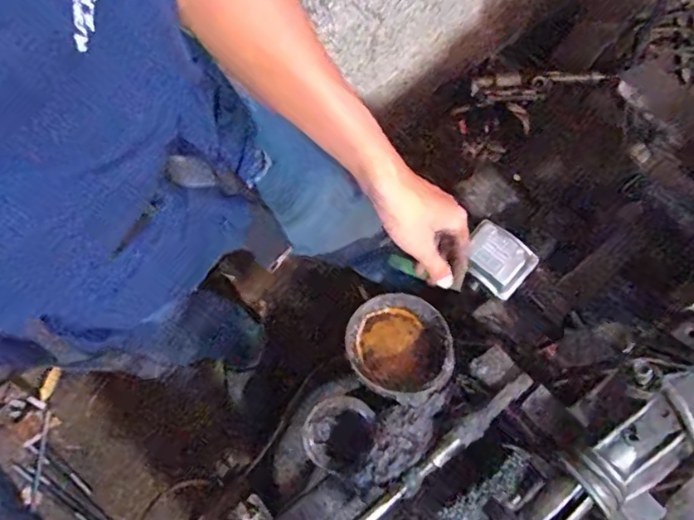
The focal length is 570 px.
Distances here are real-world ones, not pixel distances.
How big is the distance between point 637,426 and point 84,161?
0.511 meters

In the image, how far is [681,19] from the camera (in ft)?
4.912

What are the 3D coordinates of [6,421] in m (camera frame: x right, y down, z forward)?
(-0.747, 0.355, 1.296)

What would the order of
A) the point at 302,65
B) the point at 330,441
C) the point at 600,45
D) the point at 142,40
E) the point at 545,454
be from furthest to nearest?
the point at 600,45
the point at 330,441
the point at 545,454
the point at 302,65
the point at 142,40

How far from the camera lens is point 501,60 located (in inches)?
54.33

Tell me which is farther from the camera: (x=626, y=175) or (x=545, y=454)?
(x=626, y=175)

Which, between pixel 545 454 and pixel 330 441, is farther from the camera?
pixel 330 441

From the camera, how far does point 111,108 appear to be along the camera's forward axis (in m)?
0.324

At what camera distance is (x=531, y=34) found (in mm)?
1359

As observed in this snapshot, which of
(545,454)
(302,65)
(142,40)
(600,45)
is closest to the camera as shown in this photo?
(142,40)

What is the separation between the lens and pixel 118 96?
0.322 meters

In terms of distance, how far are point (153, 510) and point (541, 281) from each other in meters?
0.969

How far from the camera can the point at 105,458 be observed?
1.287m

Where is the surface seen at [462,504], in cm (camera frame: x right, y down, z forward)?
(14.0, 29.7, 68.6)

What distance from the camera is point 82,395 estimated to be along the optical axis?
52.96 inches

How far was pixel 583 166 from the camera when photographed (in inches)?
55.31

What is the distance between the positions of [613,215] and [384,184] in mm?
1111

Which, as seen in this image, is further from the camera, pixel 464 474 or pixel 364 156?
pixel 464 474

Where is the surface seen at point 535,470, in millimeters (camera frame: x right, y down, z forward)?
(226, 253, 675)

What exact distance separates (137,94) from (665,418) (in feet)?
1.686

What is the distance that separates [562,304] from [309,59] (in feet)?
1.536

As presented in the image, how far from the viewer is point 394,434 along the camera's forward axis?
604mm
